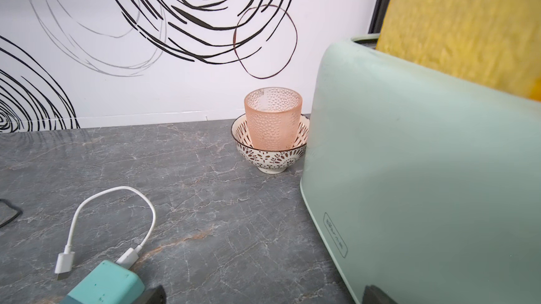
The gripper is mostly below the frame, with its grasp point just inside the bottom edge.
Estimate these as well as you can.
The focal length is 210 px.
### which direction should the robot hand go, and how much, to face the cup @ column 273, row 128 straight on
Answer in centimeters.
right: 1.0 and up: 2.6

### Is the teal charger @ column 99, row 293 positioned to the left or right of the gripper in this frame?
left

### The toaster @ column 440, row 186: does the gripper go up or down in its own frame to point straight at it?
up

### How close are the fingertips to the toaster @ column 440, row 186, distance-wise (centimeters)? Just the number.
9.0

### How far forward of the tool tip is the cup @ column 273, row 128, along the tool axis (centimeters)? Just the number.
18.5

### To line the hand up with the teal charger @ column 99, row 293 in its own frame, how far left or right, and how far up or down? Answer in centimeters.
left: 12.8 and down: 6.0

